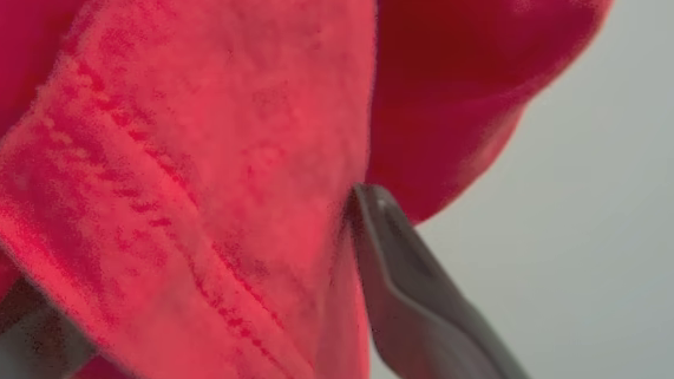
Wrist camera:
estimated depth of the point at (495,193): 59.5 centimetres
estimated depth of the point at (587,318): 61.2 centimetres
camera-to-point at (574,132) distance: 56.0 centimetres
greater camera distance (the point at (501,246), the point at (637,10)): the point at (501,246)
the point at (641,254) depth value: 58.0 centimetres
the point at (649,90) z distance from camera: 53.3 centimetres
